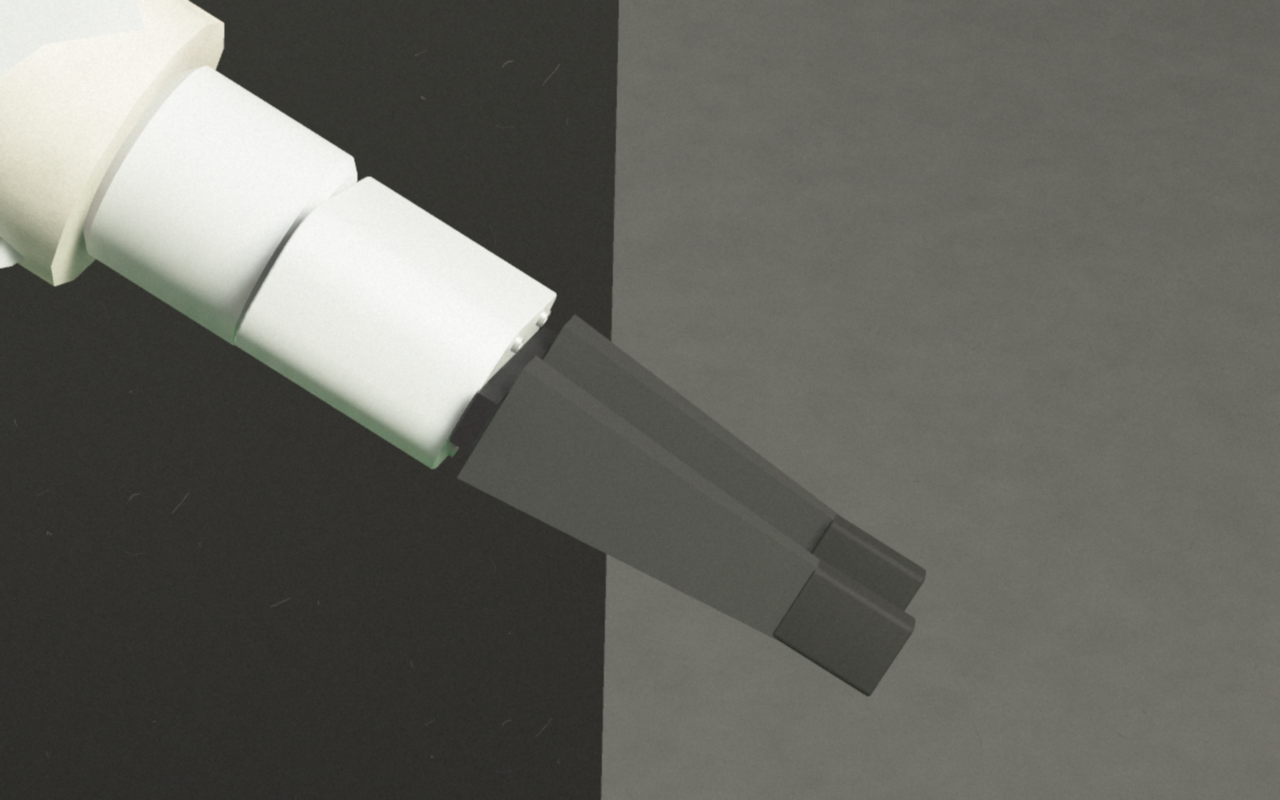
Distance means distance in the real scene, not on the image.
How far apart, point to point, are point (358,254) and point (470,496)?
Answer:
Approx. 0.73 m
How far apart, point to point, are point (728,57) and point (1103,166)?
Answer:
Approx. 0.46 m
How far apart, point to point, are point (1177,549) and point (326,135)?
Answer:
Approx. 1.47 m
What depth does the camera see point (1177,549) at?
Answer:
Approx. 2.63 m
